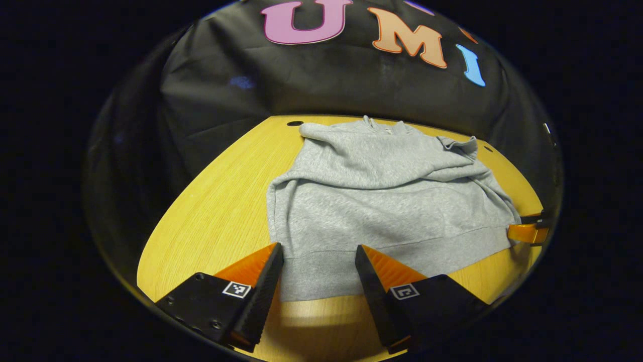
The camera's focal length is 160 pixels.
[request] How much more distant from the viewpoint is the spot at pixel 363,119 than the spot at pixel 425,174?
[reply] roughly 0.215 meters
[request] So how far away from us is the spot at pixel 274,255 in this picture?
[reply] roughly 0.116 meters
[request] Could you estimate how far the spot at pixel 349,82 is from the camera?
[reply] roughly 0.443 meters
[request] Estimate the distance that separates the spot at pixel 385,200 and the spot at pixel 397,138.
[reply] roughly 0.169 meters
[request] If you measured straight from the spot at pixel 279,172 to the spot at pixel 349,82 with a ruler, what would you get?
[reply] roughly 0.450 meters
[request] How far off is the spot at pixel 385,200 from whoever took this picture?
[reply] roughly 0.183 meters
[request] Check: the spot at pixel 279,172 nearer than 0.17 meters to camera? Write 1 for yes and 0 for no.
[reply] 0
[request] distance camera the spot at pixel 397,138
[reply] roughly 0.276 meters
